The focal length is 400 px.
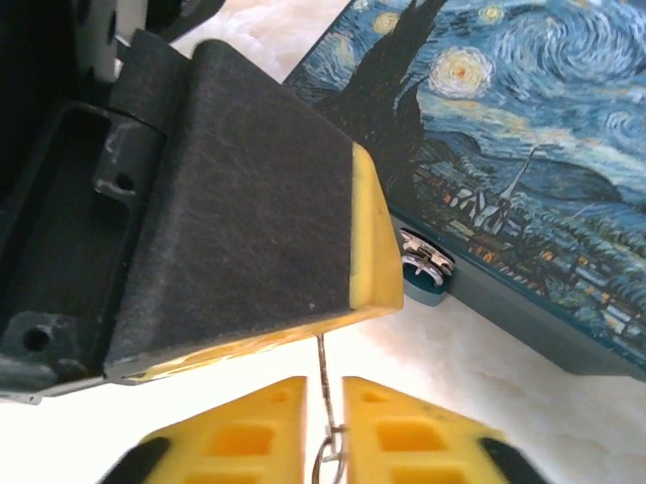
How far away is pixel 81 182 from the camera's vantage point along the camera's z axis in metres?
0.063

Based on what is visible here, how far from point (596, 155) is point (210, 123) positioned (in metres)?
0.126

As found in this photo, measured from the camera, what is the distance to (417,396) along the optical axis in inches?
7.39

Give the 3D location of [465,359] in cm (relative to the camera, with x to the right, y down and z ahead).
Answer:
(6.8, 5.4, 18.8)

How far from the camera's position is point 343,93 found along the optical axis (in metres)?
0.158

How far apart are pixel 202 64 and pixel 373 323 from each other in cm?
15.8

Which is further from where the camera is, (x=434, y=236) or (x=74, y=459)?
(x=74, y=459)

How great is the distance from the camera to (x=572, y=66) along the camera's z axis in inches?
5.51

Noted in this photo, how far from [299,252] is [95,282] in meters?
0.031

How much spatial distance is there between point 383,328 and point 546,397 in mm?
79

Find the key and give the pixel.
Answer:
(321,366)

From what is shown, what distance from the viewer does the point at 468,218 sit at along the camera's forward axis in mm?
132

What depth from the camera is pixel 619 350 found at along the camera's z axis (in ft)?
0.369

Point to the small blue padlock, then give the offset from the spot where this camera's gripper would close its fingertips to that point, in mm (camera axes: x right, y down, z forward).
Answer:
(424, 275), offset (44, -22, 82)

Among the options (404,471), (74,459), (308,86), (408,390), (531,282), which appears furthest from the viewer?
(74,459)

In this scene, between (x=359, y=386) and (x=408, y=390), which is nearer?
(x=359, y=386)

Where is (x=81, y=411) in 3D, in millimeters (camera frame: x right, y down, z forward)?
(-136, 93, 220)

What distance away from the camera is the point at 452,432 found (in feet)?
0.214

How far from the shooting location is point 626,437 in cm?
16.6
